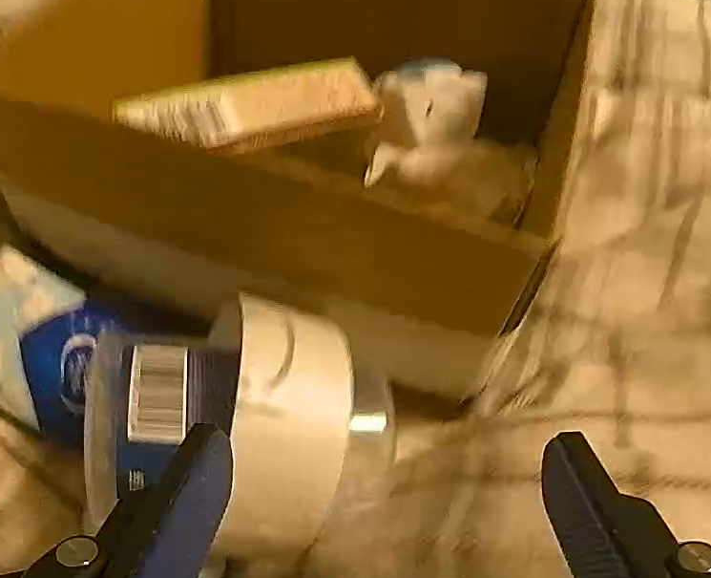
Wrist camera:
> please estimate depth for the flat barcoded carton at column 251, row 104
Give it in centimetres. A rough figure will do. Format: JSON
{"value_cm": 21}
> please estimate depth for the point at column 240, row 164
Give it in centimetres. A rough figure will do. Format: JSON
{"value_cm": 15}
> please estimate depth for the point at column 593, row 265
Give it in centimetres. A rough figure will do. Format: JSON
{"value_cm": 25}
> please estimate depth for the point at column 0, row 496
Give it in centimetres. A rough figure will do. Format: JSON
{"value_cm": 17}
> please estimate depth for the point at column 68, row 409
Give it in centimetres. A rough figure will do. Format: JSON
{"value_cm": 18}
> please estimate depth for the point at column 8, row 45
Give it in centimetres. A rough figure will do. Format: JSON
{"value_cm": 19}
